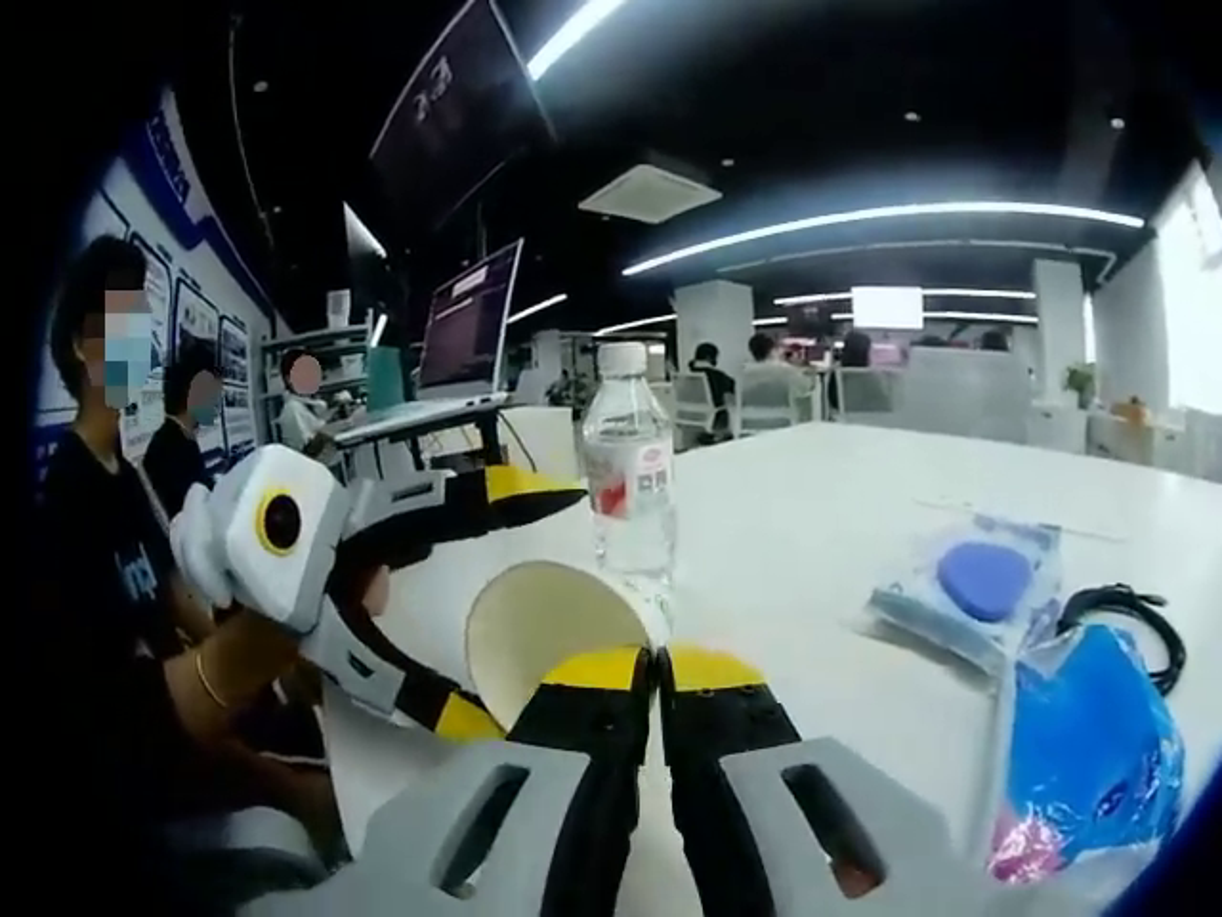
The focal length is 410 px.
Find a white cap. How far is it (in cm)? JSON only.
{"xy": [625, 358], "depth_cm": 25.6}
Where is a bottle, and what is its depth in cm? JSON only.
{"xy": [625, 430], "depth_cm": 25.5}
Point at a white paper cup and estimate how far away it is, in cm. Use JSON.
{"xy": [545, 612], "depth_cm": 12.8}
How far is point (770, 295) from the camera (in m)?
4.76
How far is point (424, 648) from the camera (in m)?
0.22
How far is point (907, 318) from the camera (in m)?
2.61
